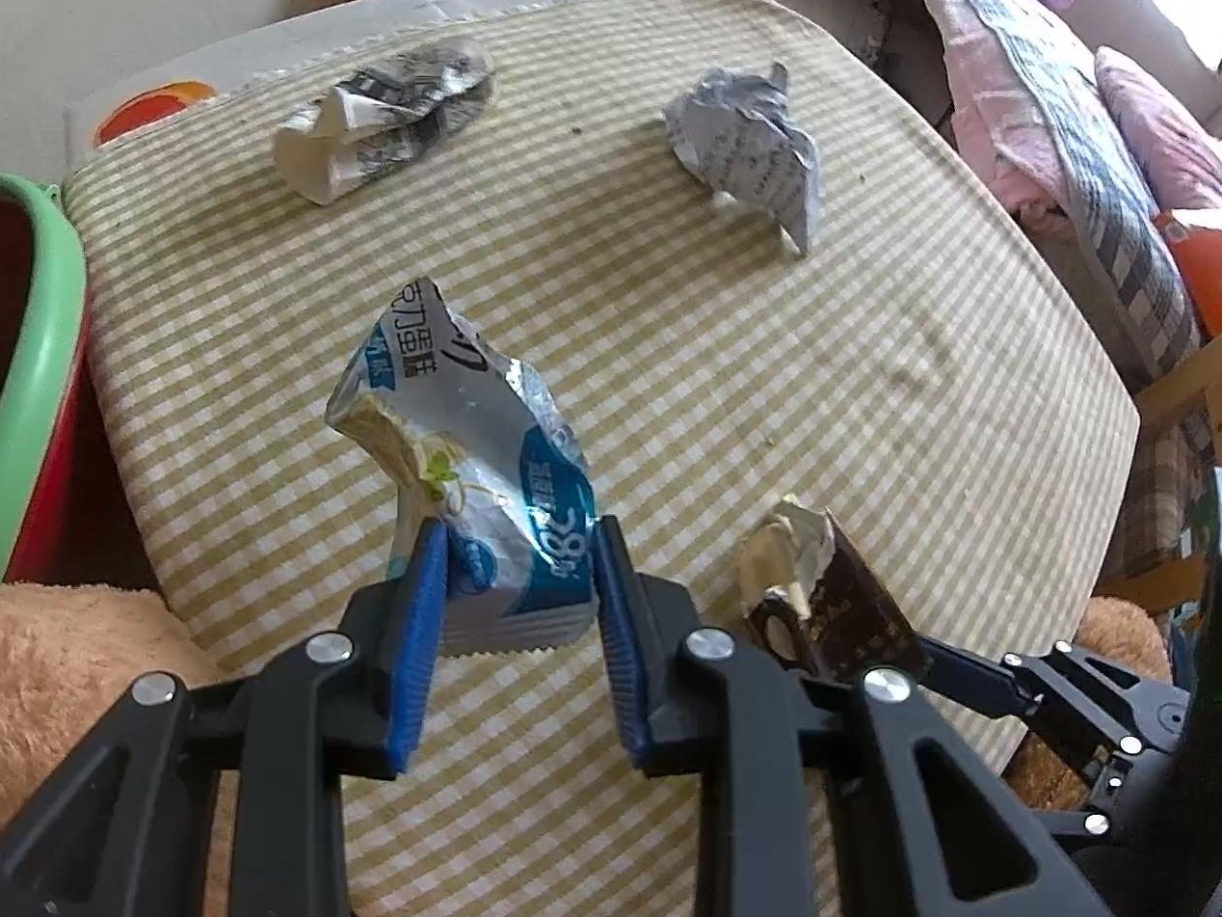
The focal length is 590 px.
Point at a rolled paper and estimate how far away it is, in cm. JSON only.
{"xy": [383, 119], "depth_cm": 20.7}
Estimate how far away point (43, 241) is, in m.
0.160
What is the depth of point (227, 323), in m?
0.196
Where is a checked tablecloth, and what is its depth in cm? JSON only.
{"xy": [816, 379], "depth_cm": 22.4}
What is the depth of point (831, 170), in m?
0.291
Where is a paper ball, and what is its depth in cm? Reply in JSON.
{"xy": [749, 157], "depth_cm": 22.2}
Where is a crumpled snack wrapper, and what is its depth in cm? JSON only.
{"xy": [469, 475], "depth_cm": 12.5}
